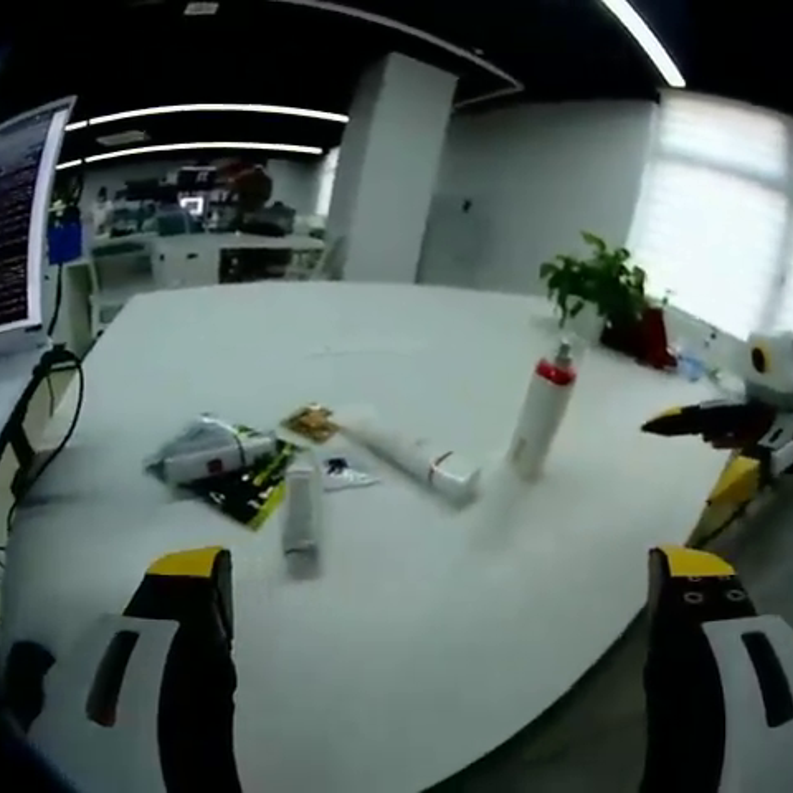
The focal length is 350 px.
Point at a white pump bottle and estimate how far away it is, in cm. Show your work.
Pixel: (539, 420)
Edges: (525, 402), (562, 416)
Size in pixels = sqrt((562 - 525)**2 + (416 - 402)**2) = 40 px
True size ~ 4.3 cm
Distance = focal length * true size / size in pixels = 350 * 4.3 / 40 = 37.6 cm
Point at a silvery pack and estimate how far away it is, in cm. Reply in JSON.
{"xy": [207, 448], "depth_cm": 27.2}
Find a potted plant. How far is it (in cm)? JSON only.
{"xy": [600, 289], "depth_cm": 96.1}
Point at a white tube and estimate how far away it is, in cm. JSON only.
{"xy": [410, 460], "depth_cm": 35.2}
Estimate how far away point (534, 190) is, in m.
2.726
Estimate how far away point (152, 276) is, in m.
1.275
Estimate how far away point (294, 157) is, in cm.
471.6
